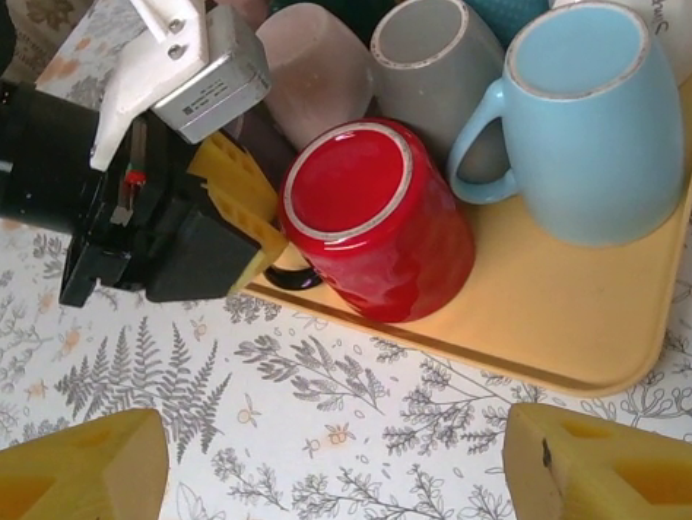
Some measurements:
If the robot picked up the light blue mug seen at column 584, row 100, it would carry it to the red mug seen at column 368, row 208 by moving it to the left in the frame.
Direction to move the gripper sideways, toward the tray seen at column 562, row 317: right.
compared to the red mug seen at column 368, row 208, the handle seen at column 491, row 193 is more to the right in this shot.
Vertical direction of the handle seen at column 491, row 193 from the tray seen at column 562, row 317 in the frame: up
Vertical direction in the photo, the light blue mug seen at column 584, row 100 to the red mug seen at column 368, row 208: down.
